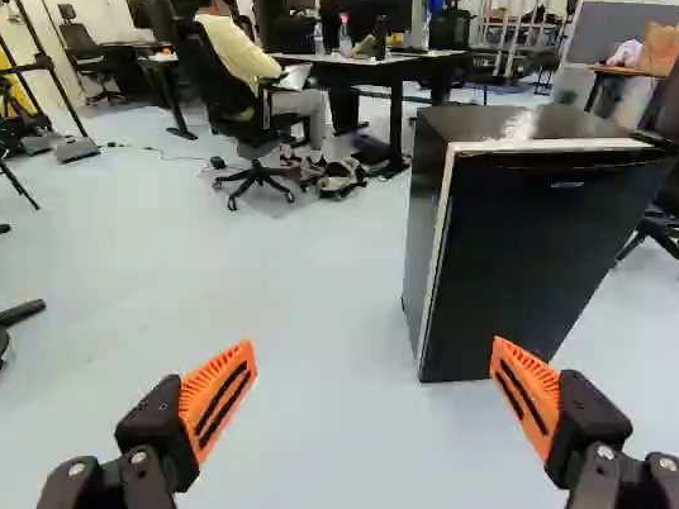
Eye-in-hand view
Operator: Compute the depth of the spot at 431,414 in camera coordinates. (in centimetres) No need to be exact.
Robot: The depth is 92 cm.
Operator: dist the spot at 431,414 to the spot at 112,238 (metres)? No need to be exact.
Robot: Straight line: 2.07 m.
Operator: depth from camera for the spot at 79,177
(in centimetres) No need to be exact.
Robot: It's about 289 cm away.
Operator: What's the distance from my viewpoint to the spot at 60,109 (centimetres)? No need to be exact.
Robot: 517 cm or so.
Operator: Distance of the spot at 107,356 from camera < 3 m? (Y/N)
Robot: Y
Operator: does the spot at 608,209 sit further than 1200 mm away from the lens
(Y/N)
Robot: N
